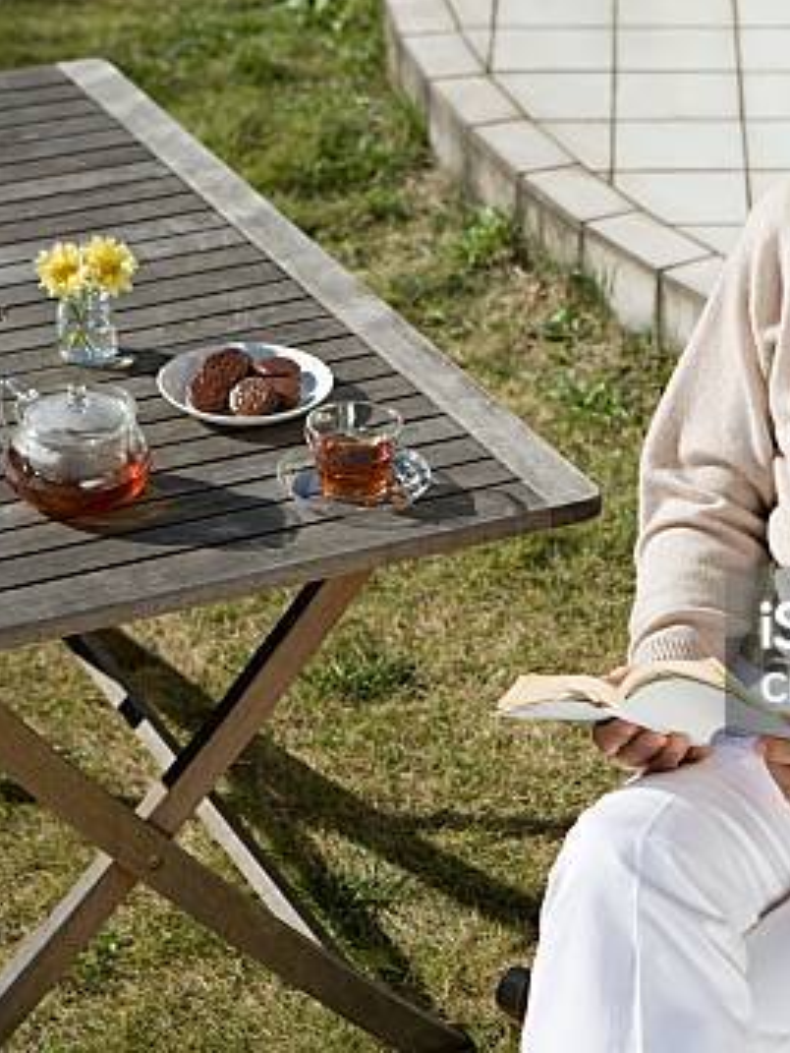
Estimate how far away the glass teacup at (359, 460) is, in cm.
325.4
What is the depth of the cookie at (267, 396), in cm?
344.7
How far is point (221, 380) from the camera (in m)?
3.482
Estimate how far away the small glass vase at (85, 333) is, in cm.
360.7
